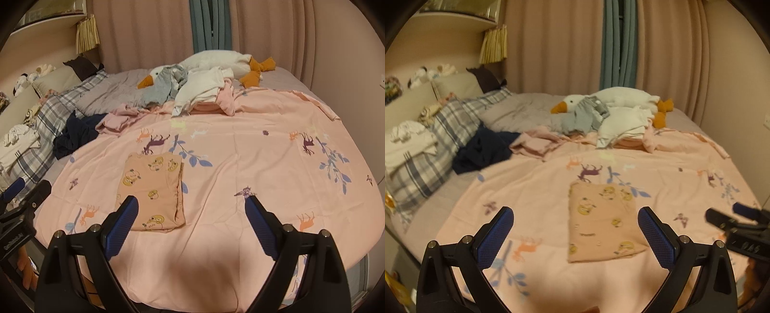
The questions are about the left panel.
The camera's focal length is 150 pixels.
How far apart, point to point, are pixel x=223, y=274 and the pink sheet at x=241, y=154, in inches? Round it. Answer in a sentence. The Euclidean distance from pixel x=223, y=274 to the pink sheet at x=241, y=154 measures 14 in.
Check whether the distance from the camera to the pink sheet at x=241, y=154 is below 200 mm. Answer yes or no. No
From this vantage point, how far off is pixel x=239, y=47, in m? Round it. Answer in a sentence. Measured from the camera, pixel x=239, y=47 is 1.01 m away.
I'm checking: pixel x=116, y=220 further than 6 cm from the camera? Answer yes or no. Yes
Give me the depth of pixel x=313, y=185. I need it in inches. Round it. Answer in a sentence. Measured from the camera, pixel x=313, y=185 is 13 in away.
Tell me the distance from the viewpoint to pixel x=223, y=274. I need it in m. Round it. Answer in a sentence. The camera is separated from pixel x=223, y=274 by 0.22 m.
